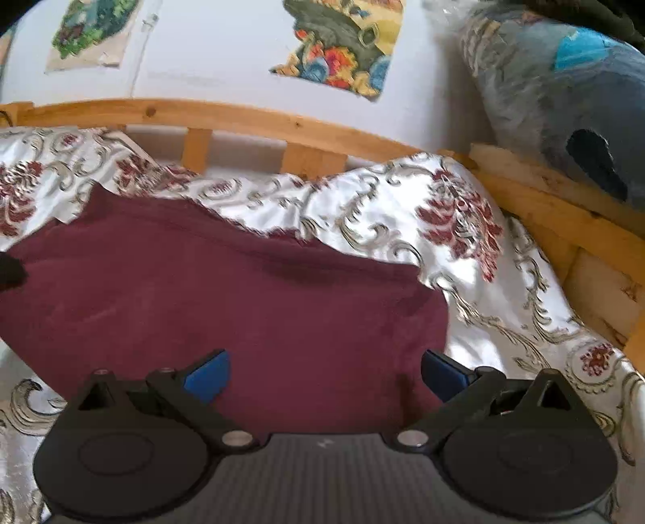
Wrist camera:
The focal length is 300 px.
Operator: I'd like the distance from the camera to the spot at pixel (537,342). (in cm) Leave out the unit.
Robot: 25.1
Operator: If you measured from the camera, would the spot at pixel (243,252) or the spot at pixel (315,39) be closer?
Robot: spot at pixel (243,252)
Operator: farther from camera: the spot at pixel (432,152) or the spot at pixel (249,277)?
Robot: spot at pixel (432,152)
Operator: Estimate the depth separation of the spot at pixel (496,171) relative to the spot at pixel (474,364). (in cm) Leave out the unit.
Robot: 28.9
Operator: How far is the spot at pixel (315,39) from the spot at pixel (432,152)? (in cm) Leave out the unit.
Robot: 36.5
